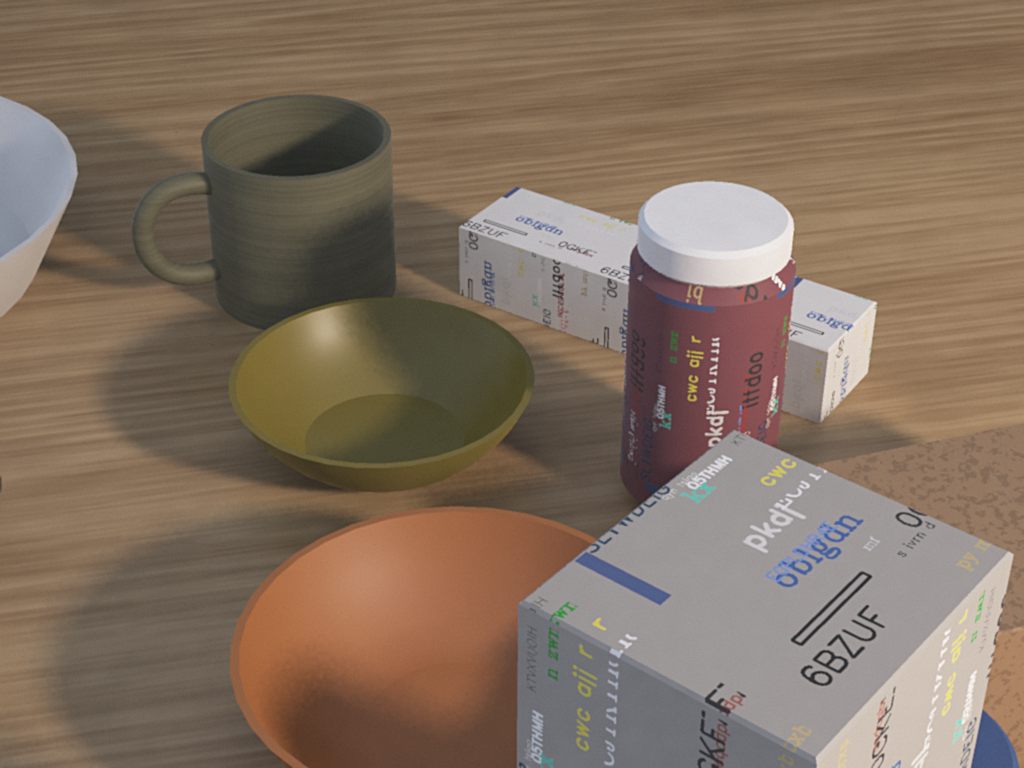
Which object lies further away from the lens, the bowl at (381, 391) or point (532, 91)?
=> point (532, 91)
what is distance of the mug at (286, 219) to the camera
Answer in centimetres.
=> about 80.7 cm
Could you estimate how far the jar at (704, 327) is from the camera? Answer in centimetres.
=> about 67.1 cm
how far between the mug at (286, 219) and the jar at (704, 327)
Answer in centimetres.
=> about 22.3 cm
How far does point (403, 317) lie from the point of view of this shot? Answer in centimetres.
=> about 79.9 cm
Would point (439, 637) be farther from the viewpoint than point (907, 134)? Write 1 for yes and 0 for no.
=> 0
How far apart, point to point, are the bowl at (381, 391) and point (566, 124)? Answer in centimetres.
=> about 28.1 cm
